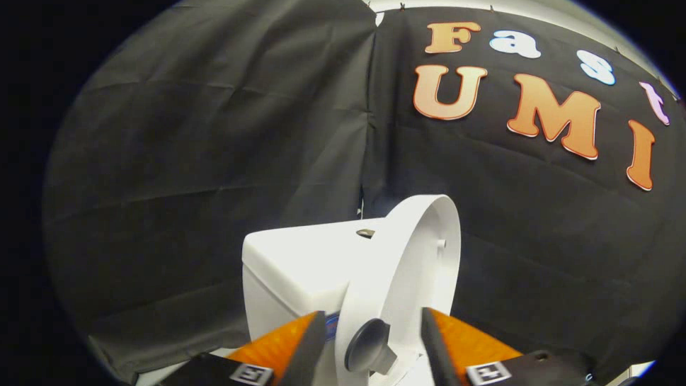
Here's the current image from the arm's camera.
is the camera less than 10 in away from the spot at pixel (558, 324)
no
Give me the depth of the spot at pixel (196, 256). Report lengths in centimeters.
around 66.8 cm
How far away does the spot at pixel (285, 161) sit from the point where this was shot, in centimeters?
around 89.7 cm
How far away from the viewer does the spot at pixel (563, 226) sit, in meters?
around 0.528 m
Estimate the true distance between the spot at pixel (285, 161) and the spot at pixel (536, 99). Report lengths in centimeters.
around 104.0 cm
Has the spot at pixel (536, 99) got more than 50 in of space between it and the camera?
no
